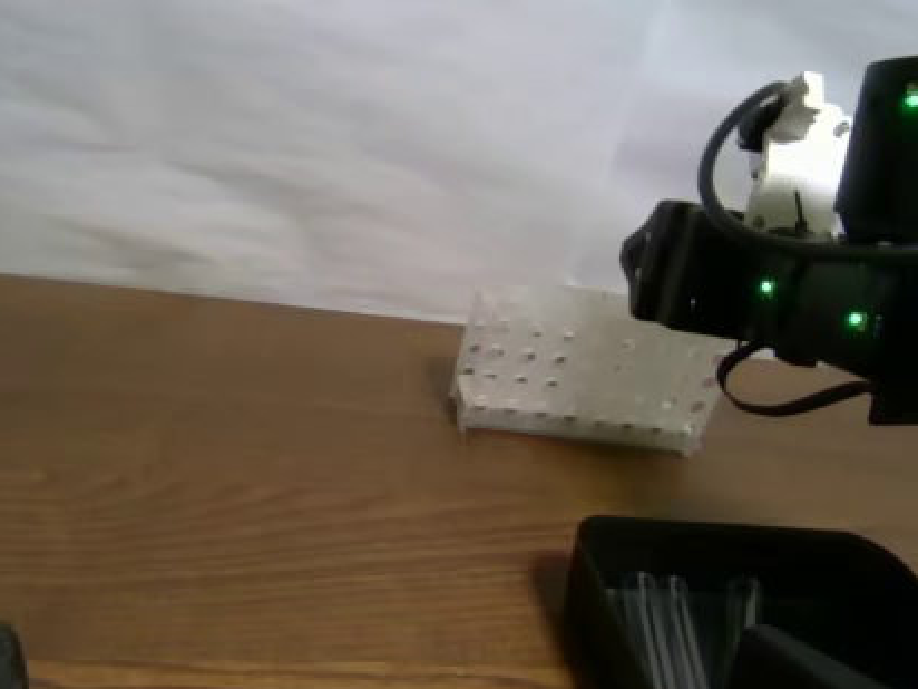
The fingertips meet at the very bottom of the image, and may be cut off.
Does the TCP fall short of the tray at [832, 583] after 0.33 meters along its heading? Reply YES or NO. NO.
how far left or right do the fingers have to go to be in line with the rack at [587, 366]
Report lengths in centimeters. The TCP must translate sideways to align with the rack at [587, 366], by 12.3 centimeters right.
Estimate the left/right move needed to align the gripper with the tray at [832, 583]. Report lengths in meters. The sideways correction needed to align the end effector with the tray at [832, 583] is 0.238 meters right.
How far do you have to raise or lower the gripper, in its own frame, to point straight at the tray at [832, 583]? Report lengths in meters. For the arm to point straight at the tray at [832, 583], its up/down shift in the gripper's frame is 0.190 meters down.
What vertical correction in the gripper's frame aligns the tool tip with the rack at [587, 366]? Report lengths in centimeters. In the tool frame, the vertical correction needed to align with the rack at [587, 366] is 12.3 centimeters down.
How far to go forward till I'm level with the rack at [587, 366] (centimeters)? The fingertips would draw even with the rack at [587, 366] after a forward move of 38.8 centimeters.
